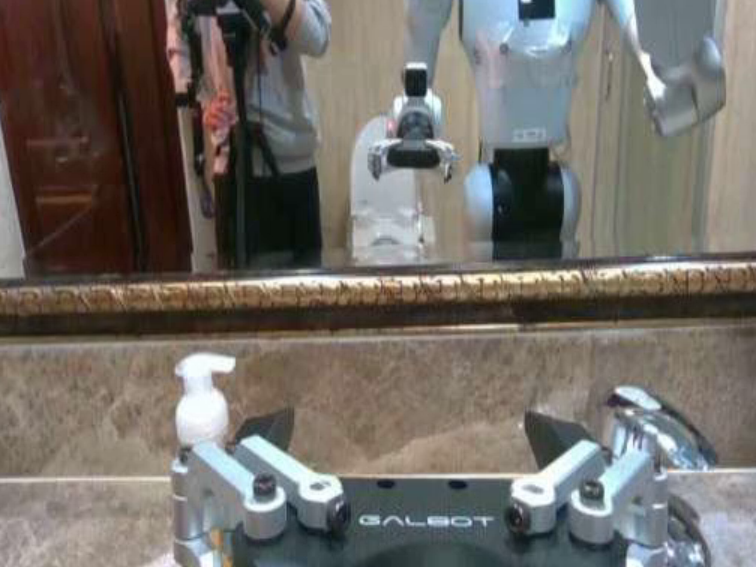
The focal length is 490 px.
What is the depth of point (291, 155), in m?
1.335
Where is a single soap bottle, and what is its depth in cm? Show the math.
Position in the image: (203, 402)
Endpoints: (179, 399), (227, 400)
Span in pixels = √((227 - 179)² + (400 - 399)²) = 48 px
Physical span ≈ 3.2 cm
Depth = focal length · physical span / span in pixels = 490 · 3.2 / 48 = 32.7 cm
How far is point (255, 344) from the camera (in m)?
0.418
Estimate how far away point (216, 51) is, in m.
1.285
